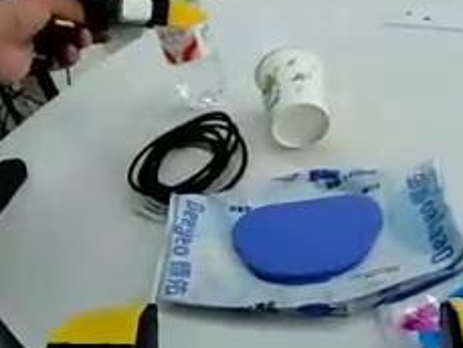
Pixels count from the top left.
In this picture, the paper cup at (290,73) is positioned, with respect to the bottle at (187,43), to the right.
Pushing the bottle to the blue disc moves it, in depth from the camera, closer
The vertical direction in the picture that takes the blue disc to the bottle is up.
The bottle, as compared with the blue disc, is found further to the left in the image.
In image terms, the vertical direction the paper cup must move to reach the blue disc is down.
